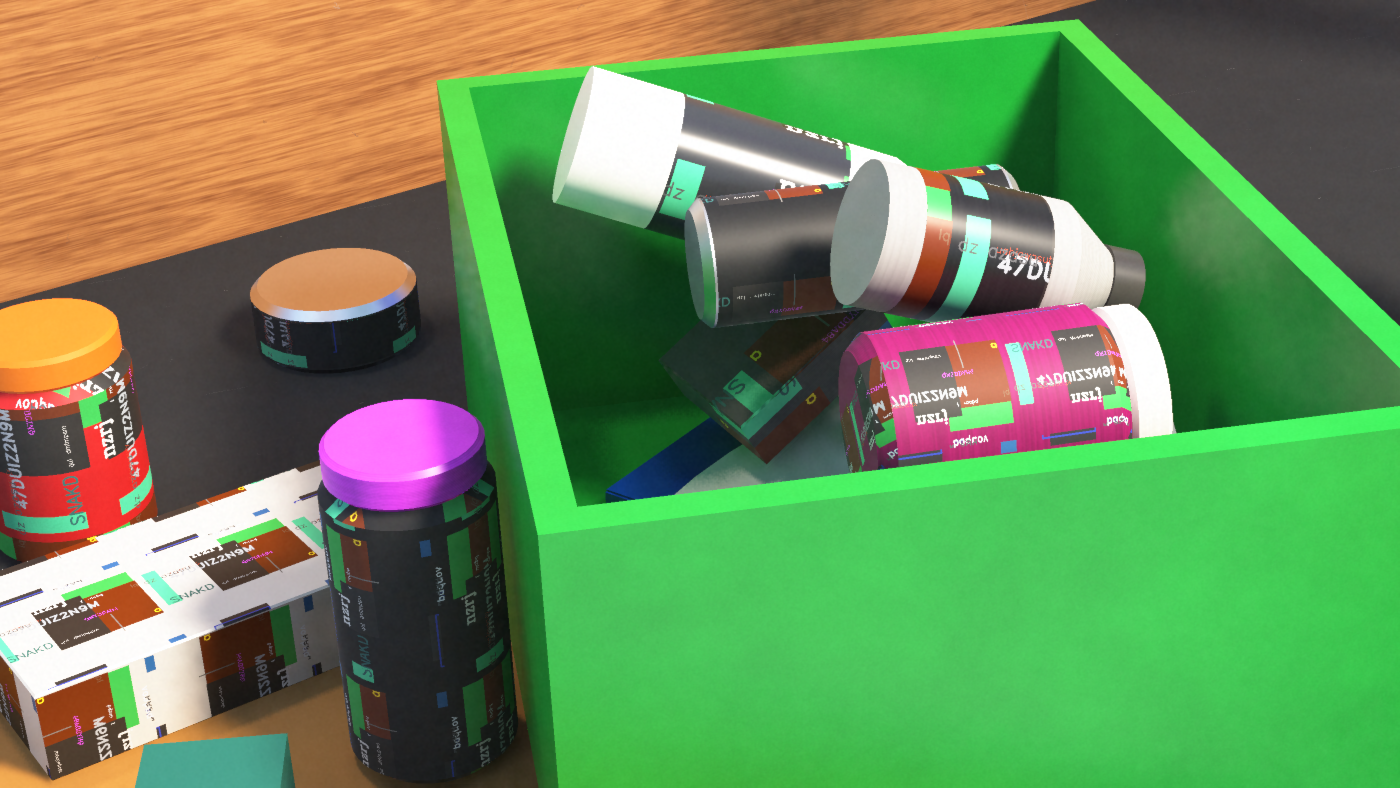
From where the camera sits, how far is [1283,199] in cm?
128.6

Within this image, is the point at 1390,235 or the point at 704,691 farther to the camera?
the point at 1390,235

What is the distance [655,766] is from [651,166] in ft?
1.019

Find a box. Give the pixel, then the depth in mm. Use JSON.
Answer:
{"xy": [766, 373], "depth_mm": 966}

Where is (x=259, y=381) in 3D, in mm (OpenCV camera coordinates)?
(-222, -6, 1131)

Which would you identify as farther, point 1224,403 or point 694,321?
point 694,321

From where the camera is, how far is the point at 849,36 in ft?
4.906

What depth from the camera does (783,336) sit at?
0.975 m

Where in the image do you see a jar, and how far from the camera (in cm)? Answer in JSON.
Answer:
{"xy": [418, 589], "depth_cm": 78.5}

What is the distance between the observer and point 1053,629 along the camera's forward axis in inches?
27.85

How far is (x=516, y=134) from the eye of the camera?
1.011 metres

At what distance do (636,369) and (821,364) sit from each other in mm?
139

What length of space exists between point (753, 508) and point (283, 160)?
2.278 feet

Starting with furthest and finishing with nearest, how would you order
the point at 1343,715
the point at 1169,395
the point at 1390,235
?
the point at 1390,235 > the point at 1169,395 > the point at 1343,715

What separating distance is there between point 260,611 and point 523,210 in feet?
0.818

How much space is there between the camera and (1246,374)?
86.1cm

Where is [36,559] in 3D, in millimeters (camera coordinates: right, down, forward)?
(-268, 67, 907)

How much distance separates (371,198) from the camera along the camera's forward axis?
52.48 inches

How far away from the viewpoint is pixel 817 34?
4.853ft
